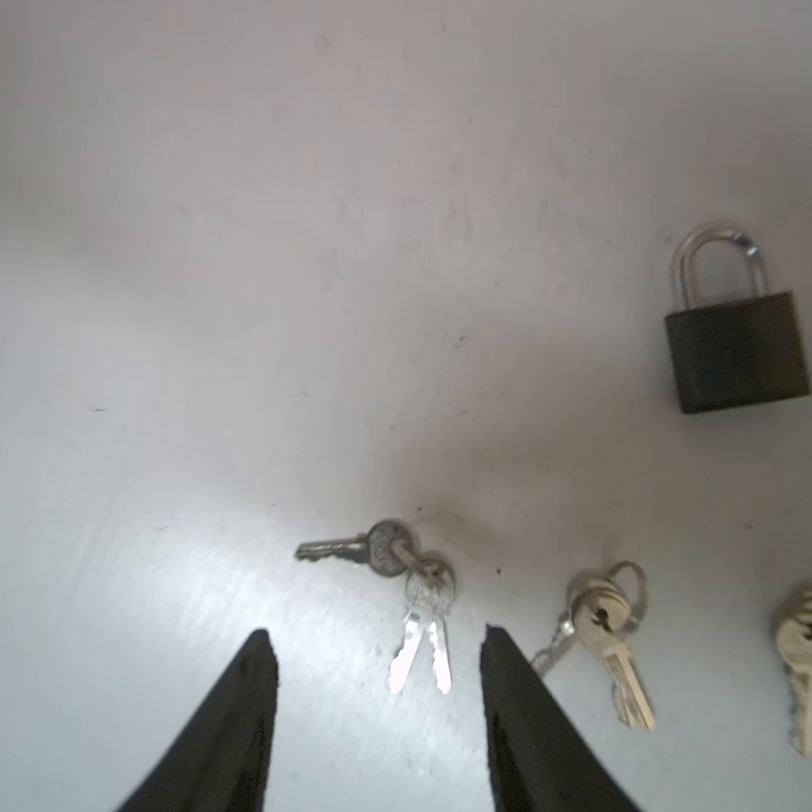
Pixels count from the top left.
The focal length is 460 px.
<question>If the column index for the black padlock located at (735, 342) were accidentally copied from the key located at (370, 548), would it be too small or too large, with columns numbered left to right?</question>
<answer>too small</answer>
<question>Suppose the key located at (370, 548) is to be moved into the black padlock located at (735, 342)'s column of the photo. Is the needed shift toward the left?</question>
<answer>no</answer>
